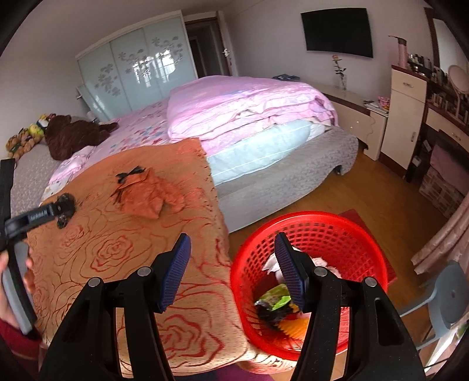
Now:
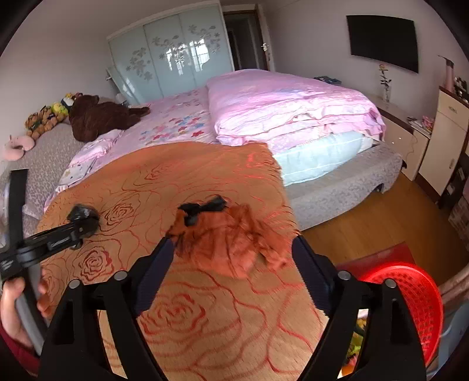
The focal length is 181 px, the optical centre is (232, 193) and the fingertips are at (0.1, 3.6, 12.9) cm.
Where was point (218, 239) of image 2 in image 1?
[136, 191]
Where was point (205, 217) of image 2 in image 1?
[128, 177]
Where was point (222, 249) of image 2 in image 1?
[139, 197]
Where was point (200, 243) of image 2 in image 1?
[128, 196]
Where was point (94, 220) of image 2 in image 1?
[71, 203]
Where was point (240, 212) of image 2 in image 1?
[147, 172]
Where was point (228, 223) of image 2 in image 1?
[141, 180]
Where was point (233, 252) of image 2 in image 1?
[145, 197]
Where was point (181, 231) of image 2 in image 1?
[116, 188]
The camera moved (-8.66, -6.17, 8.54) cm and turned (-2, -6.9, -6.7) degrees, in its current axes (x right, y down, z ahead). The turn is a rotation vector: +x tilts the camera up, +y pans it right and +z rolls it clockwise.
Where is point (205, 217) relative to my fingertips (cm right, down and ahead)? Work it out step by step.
In image 1: (128, 177)
Lens distortion: too large to triangulate
Depth ≈ 14.1 cm
Right of the camera = (x - centre x) · depth / focal length = (205 - 232) · 14.1 / 181 = -2.1 cm
Down from the camera = (y - centre y) · depth / focal length = (217 - 193) · 14.1 / 181 = 1.9 cm
Offset = (right, down, depth) - fingertips = (-2.1, 1.9, 14.1) - (0.1, 3.6, 12.9) = (-2.2, -1.7, 1.2) cm
If I closed now, would that point be between the fingertips? no
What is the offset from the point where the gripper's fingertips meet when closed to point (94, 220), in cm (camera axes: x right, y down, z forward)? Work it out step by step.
In image 1: (71, 203)
Lens distortion: too large to triangulate
Depth ≈ 21.2 cm
Right of the camera ≈ -20.9 cm
Down from the camera ≈ 4.2 cm
Offset = (right, down, depth) - fingertips = (-20.9, 4.2, 21.2) - (0.1, 3.6, 12.9) = (-21.0, 0.6, 8.3) cm
If I closed now, would that point be between the fingertips? no
